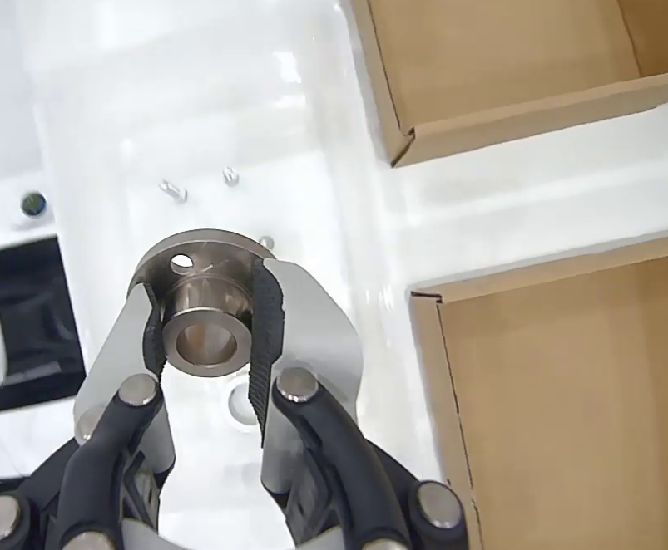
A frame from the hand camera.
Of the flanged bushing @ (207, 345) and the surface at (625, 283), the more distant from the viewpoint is the surface at (625, 283).
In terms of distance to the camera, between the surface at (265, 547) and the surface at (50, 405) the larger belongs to the surface at (50, 405).
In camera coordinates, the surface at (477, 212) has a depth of thirteen inches.
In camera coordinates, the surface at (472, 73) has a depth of thirteen inches.
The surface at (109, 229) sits thirteen inches from the camera.
